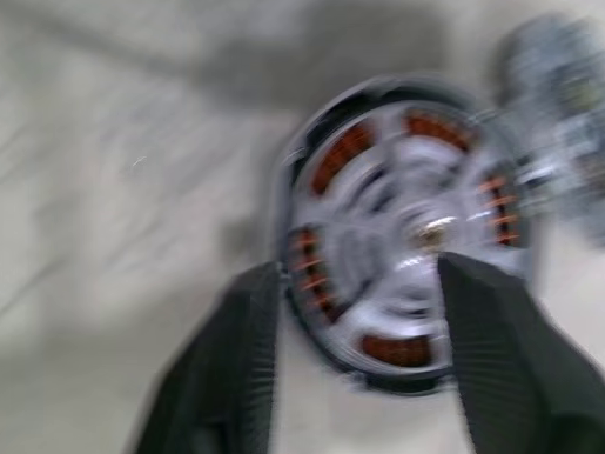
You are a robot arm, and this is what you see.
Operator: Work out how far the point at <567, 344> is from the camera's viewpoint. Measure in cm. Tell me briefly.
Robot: Roughly 6.7 cm from the viewpoint.
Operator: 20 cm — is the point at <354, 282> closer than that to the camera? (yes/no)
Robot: yes
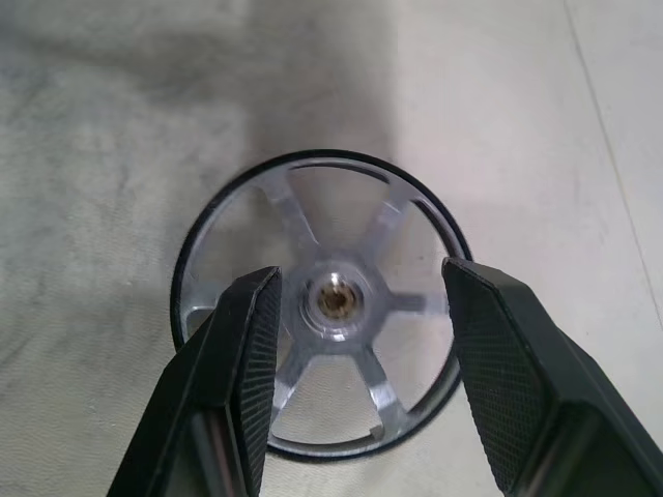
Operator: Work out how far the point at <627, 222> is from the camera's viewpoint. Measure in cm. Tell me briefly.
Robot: Roughly 18.1 cm from the viewpoint.
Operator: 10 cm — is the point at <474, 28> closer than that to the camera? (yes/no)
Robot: no
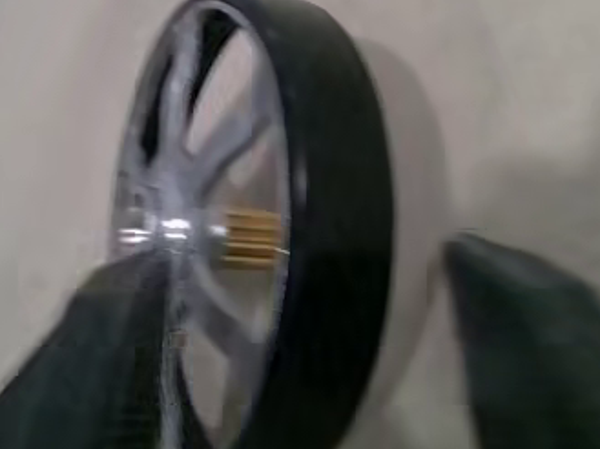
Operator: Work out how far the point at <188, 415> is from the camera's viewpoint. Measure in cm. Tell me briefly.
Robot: Roughly 12.4 cm from the viewpoint.
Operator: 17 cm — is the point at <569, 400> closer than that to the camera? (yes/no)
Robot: yes
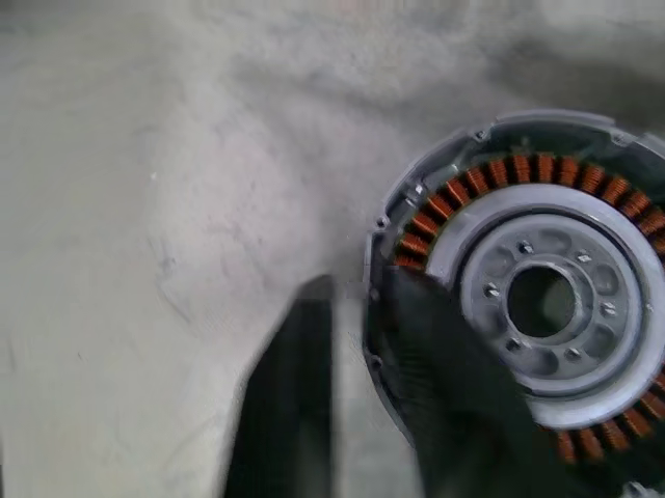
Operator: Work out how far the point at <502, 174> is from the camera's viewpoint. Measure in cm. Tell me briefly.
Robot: Roughly 9.9 cm from the viewpoint.
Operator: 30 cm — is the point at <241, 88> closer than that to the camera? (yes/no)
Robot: yes
